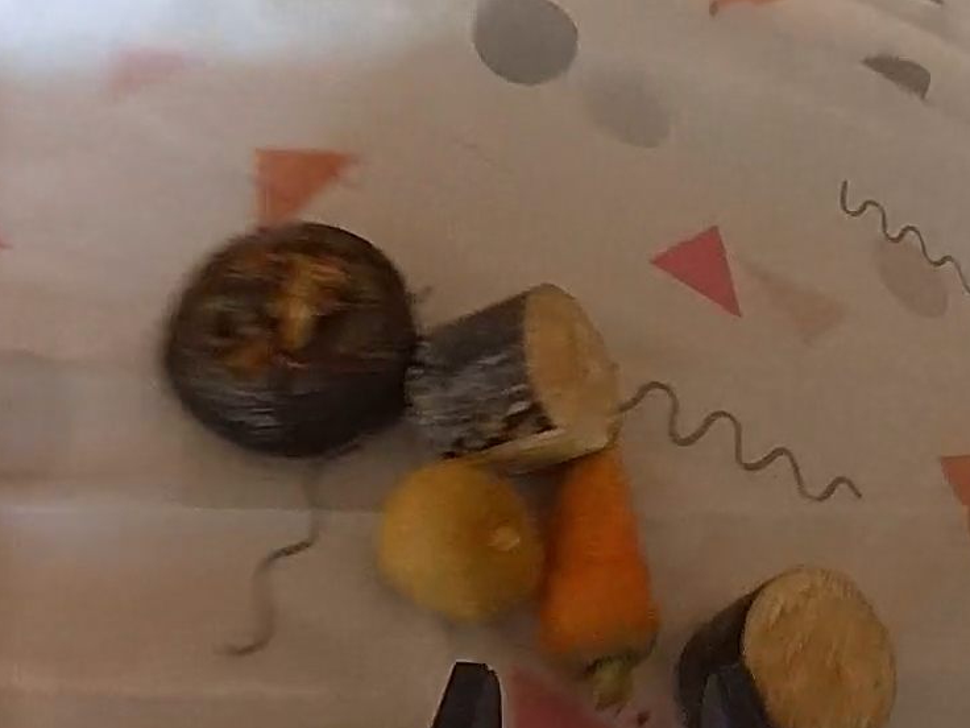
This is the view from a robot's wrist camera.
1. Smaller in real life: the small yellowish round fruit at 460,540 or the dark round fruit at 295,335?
The small yellowish round fruit
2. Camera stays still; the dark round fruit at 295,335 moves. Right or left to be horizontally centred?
Right
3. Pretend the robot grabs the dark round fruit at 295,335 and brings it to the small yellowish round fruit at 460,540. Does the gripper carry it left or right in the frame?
Right
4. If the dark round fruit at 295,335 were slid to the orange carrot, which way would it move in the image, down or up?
Down
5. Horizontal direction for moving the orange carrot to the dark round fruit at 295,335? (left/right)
Left
